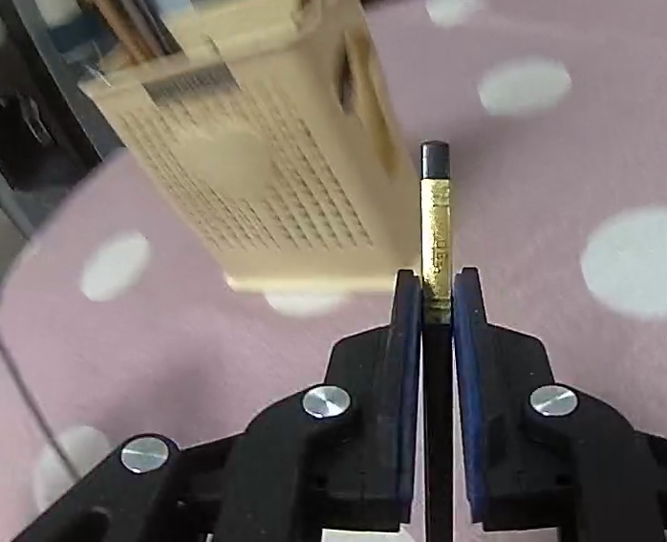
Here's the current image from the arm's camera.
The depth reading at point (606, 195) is 12 inches.
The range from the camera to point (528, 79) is 16 inches.
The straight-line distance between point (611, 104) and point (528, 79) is 3 inches.
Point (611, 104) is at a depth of 13 inches.
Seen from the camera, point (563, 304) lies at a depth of 10 inches.
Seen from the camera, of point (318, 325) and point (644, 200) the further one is point (318, 325).
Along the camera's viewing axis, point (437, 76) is 18 inches out.
